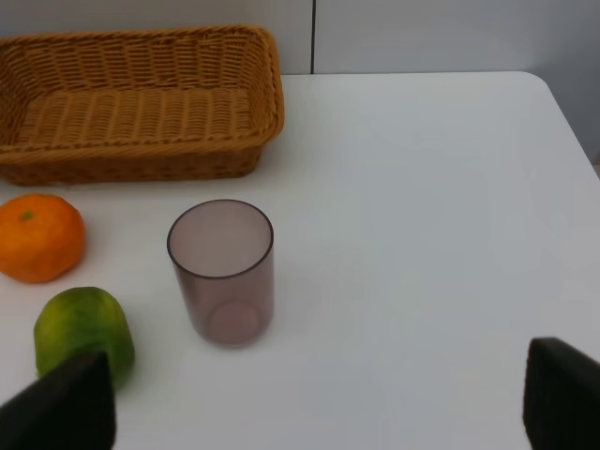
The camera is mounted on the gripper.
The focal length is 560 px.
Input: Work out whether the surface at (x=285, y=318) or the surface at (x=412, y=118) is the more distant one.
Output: surface at (x=412, y=118)
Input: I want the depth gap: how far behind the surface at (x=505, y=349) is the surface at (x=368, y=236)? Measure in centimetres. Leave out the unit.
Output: 8.1
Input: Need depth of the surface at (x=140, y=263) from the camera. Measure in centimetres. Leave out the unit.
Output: 48.2
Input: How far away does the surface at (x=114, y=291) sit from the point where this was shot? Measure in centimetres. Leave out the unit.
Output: 46.2
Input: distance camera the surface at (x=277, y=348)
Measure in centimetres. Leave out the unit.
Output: 42.5
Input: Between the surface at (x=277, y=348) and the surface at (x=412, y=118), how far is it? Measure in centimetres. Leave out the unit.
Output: 33.2
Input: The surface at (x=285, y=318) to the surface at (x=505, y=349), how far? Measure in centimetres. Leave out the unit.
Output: 16.7
